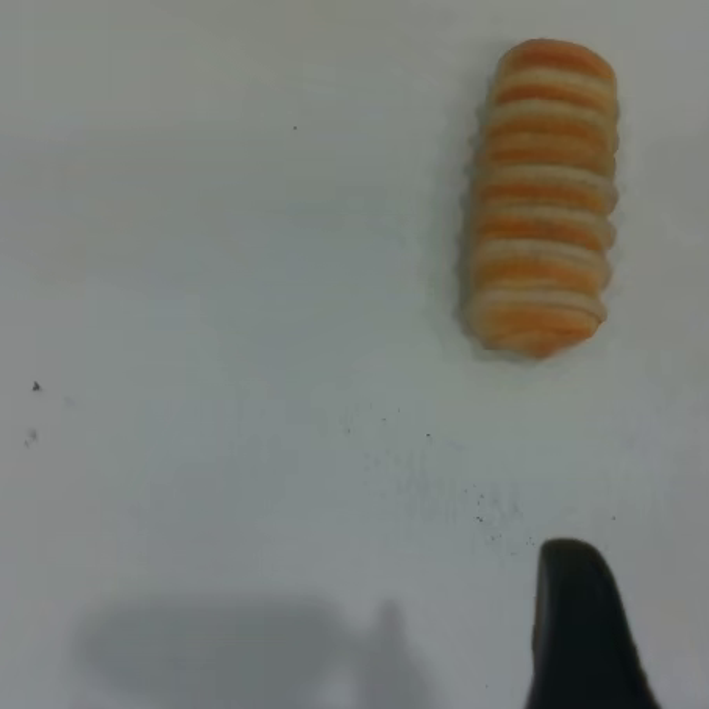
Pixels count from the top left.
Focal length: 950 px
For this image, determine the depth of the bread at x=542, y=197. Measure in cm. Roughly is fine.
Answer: 41
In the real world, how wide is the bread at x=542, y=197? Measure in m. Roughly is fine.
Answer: 0.06
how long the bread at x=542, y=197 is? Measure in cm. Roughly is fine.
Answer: 15
